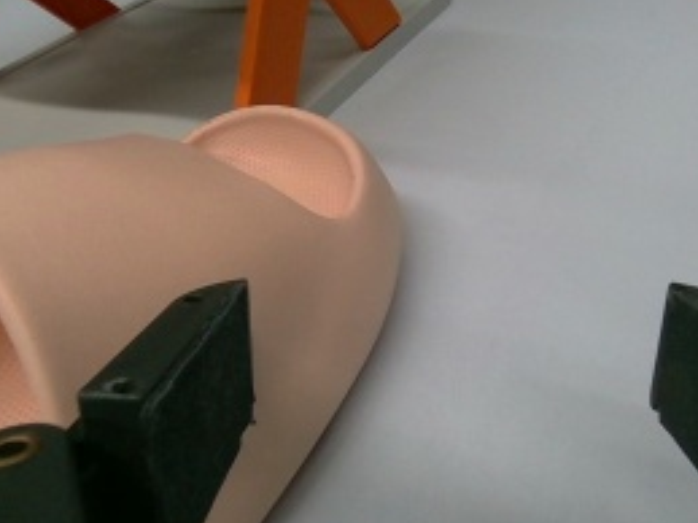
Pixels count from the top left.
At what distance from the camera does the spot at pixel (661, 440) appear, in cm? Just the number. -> 13
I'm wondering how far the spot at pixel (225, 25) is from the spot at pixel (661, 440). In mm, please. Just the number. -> 360
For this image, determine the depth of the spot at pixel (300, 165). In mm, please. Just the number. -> 204
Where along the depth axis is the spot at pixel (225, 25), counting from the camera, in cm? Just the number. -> 39
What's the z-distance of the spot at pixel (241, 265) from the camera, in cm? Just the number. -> 13
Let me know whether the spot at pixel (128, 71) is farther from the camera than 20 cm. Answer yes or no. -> Yes
